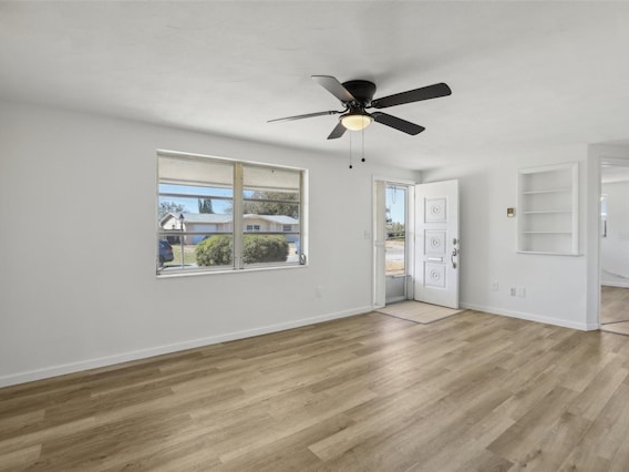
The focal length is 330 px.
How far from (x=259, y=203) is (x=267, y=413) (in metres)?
2.60

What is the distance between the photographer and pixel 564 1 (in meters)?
1.65

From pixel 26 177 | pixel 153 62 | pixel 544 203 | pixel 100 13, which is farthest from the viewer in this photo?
pixel 544 203

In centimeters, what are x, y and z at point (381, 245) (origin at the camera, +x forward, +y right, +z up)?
(562, 111, -16)

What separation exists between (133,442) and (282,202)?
3.13 metres

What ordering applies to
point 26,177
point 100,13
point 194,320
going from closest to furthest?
point 100,13
point 26,177
point 194,320

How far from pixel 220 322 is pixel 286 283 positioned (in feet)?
3.24

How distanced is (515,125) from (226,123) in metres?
3.01

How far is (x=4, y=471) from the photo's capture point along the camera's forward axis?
69.6 inches

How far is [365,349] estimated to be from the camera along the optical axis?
3695 mm

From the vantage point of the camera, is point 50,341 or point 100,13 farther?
point 50,341

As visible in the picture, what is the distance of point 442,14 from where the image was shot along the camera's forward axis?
1.73 m

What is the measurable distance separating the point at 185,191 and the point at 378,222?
3.16 m

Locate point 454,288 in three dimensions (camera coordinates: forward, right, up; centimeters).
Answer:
(551, 227, -85)

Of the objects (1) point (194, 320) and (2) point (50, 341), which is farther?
(1) point (194, 320)

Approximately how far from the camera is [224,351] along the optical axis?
11.8ft

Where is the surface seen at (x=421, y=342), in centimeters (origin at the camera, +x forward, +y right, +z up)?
(392, 123, -124)

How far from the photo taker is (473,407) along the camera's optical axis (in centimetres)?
251

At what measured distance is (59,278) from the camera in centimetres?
293

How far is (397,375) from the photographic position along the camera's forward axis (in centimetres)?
305

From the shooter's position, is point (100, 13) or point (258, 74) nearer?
point (100, 13)

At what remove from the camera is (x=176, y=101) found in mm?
2815

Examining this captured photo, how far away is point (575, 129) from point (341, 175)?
277cm
